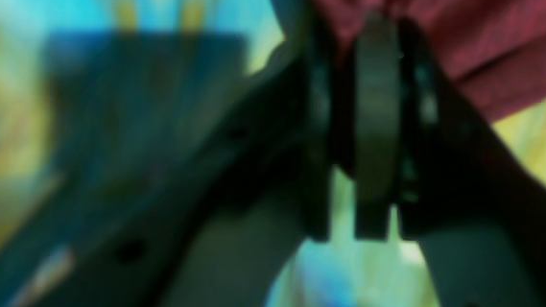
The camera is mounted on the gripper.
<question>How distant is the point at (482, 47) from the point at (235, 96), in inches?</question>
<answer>About 2 in.</answer>
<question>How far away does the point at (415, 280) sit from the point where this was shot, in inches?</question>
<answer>About 5 in.</answer>
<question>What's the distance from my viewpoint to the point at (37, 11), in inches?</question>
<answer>About 4 in.</answer>
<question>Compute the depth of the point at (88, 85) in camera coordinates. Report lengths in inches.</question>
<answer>About 4 in.</answer>
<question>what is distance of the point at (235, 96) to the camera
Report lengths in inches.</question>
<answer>About 4 in.</answer>
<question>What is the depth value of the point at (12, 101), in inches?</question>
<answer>About 4 in.</answer>
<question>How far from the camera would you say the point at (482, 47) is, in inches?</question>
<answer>About 4 in.</answer>
